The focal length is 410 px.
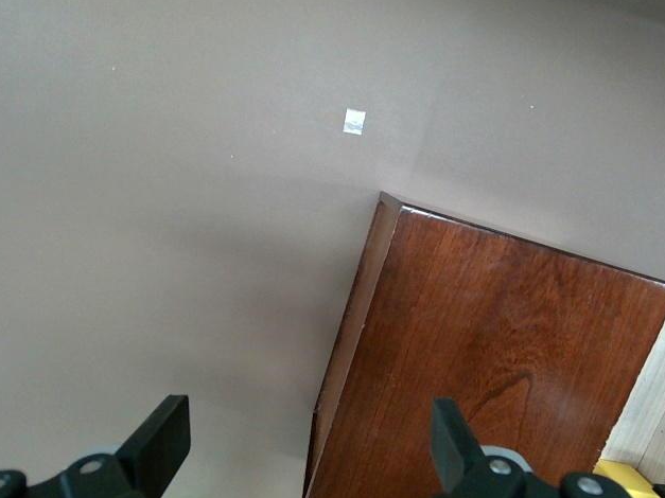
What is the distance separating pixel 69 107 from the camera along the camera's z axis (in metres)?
0.54

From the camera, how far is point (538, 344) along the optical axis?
1.192 ft

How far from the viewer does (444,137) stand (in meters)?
0.53

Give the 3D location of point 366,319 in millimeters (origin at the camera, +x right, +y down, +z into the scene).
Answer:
(30, 62, 361)

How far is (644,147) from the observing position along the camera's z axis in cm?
53.1

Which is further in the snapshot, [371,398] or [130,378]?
[130,378]

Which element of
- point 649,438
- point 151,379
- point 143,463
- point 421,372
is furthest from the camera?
point 151,379

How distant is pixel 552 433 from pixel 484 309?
0.14 meters

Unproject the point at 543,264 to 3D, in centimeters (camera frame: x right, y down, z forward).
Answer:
(18.1, 1.3, 35.0)

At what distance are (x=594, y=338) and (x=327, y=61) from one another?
42.8 cm

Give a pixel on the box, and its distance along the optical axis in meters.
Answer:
[491,354], 0.366 meters

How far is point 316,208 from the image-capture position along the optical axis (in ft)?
1.82

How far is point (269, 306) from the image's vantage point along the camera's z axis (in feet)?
1.91

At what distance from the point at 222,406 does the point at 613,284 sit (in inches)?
20.70

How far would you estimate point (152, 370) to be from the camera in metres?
0.60

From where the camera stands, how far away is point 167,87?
529mm

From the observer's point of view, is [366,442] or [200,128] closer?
[366,442]

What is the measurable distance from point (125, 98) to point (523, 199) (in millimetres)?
540
